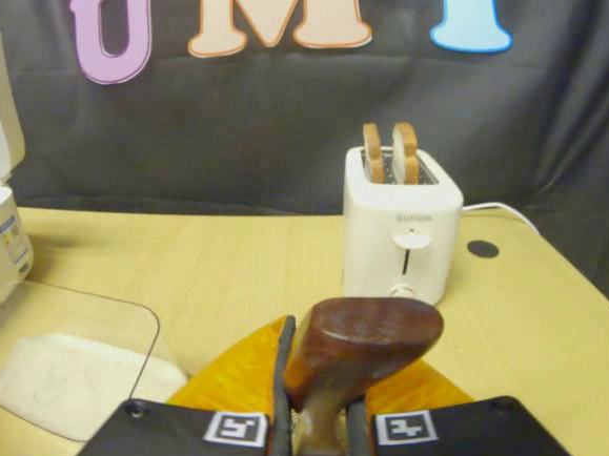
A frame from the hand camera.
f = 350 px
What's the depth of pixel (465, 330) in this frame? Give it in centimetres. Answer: That's 33.9cm.
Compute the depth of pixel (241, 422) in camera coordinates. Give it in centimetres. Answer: I'd estimate 7.3cm.
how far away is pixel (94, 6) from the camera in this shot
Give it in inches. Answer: Somewhere near 19.1in.
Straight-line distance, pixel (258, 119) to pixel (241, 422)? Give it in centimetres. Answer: About 63.8cm apart.
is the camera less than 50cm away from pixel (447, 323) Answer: yep
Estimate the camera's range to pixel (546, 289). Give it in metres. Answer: Depth: 0.377m.
